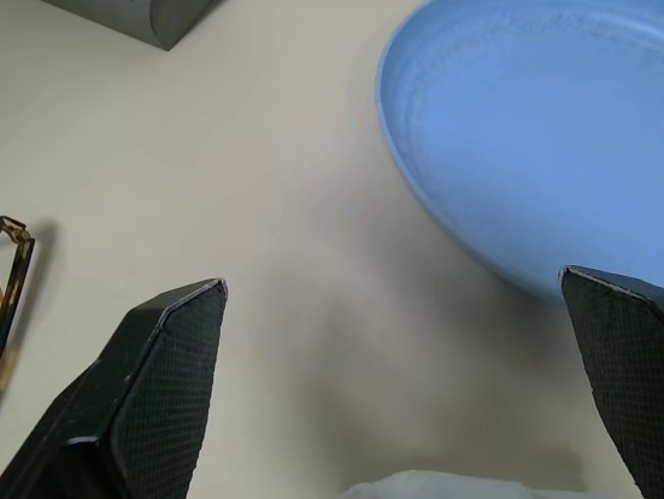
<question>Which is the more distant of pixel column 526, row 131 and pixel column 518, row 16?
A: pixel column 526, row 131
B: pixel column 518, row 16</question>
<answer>B: pixel column 518, row 16</answer>
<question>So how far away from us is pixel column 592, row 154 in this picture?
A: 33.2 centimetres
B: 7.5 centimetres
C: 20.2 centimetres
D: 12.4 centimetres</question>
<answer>C: 20.2 centimetres</answer>
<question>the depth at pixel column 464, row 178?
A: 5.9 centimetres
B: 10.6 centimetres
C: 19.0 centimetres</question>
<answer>C: 19.0 centimetres</answer>
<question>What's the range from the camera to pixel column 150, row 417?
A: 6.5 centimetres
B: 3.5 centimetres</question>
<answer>A: 6.5 centimetres</answer>
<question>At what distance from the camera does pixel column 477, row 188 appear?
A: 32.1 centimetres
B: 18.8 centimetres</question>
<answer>B: 18.8 centimetres</answer>
